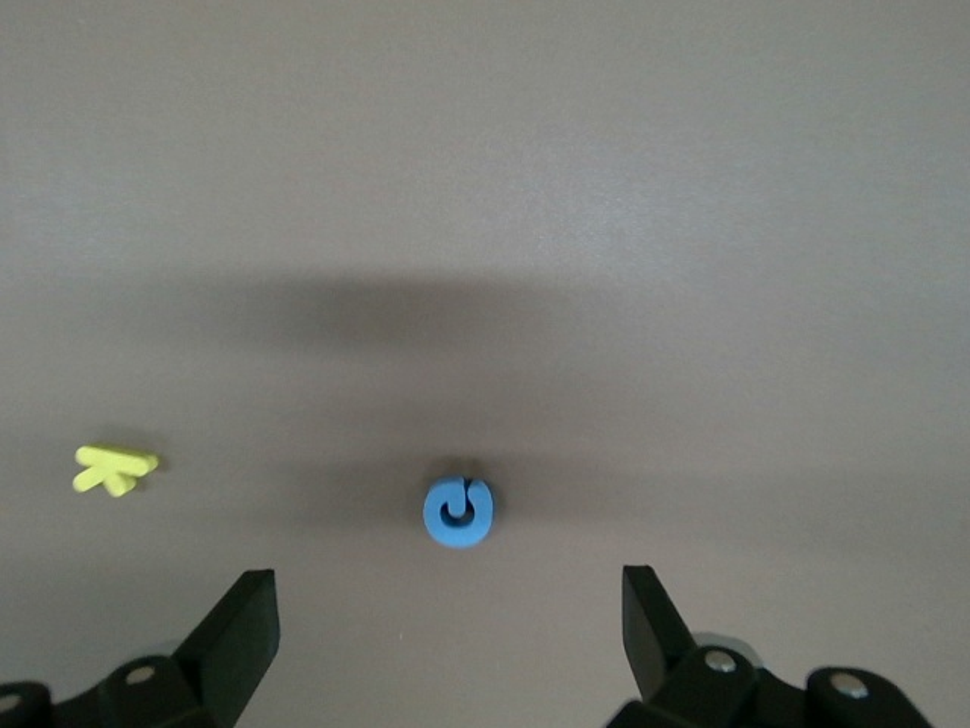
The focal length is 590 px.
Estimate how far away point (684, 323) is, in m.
0.253
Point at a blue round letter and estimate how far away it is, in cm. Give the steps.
Location: (456, 511)
Edges: (458, 476), (458, 548)
Apparent size = 548 - 476 = 72 px
Physical size ~ 3.4 cm
Depth = focal length * physical size / apparent size = 590 * 3.4 / 72 = 27.9 cm
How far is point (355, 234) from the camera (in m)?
0.251
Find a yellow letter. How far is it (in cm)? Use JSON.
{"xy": [114, 470], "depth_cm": 26.6}
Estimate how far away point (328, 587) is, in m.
0.281
